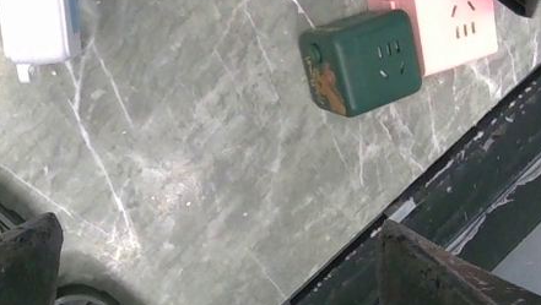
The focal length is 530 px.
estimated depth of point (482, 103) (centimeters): 45
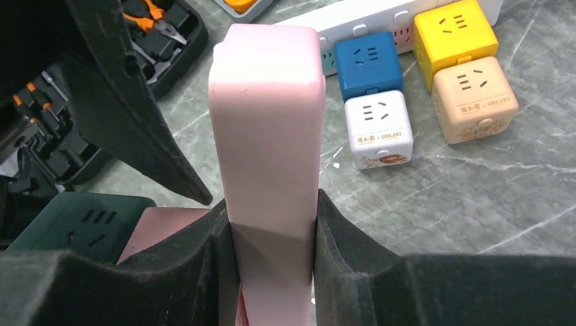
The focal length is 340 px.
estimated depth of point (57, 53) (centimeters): 12
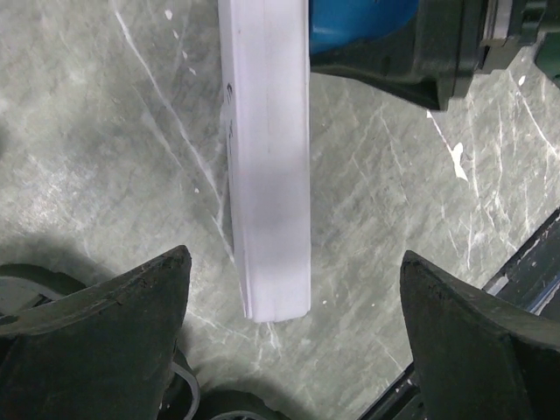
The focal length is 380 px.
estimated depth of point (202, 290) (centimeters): 25
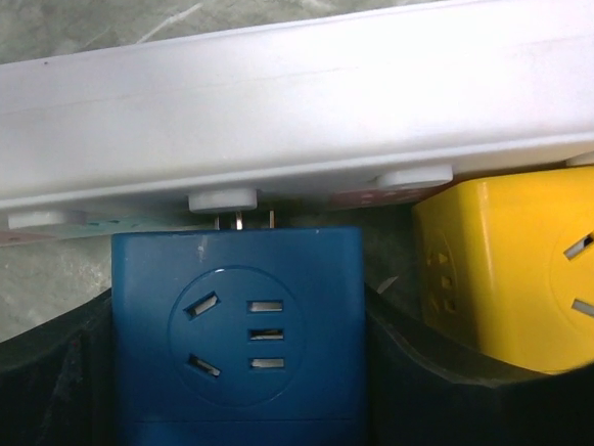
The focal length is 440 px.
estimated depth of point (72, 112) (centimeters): 8
